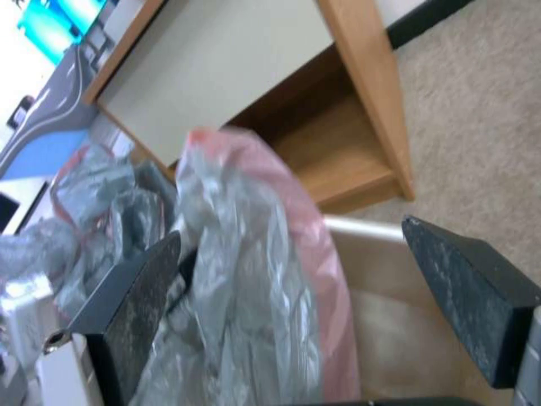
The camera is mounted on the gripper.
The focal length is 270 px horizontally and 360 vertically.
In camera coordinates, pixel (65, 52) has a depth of 476.5 centimeters.
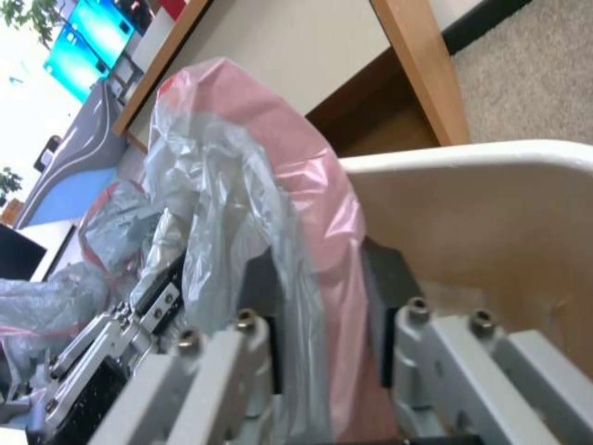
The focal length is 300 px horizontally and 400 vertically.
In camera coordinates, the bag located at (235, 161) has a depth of 13.9 centimeters.
